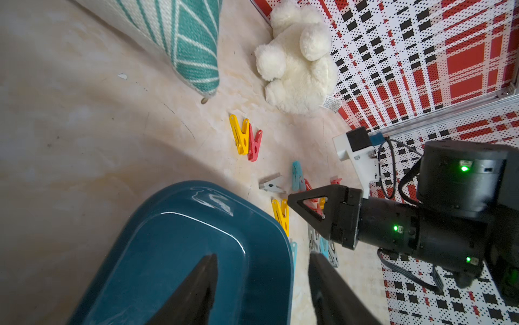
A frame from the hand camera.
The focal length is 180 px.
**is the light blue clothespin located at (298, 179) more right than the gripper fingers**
yes

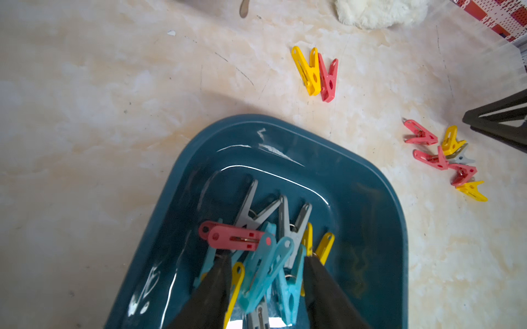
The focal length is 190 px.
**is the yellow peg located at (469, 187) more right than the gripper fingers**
yes

